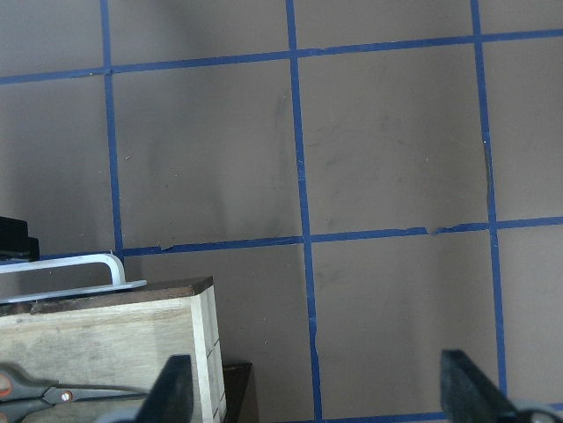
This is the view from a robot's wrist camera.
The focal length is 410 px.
viewer distance to pixel (124, 350):
0.407 metres.
sensor-to-pixel (442, 275) distance:
0.523 metres.
viewer distance to pixel (147, 25):
0.532 metres.
distance from camera to pixel (196, 146):
0.530 metres.
nearest to cam (pixel (163, 18)|pixel (492, 406)):
Pixel (492, 406).
dist pixel (193, 25) to pixel (196, 146):
0.157 metres.
depth at pixel (193, 25):
0.530 metres.
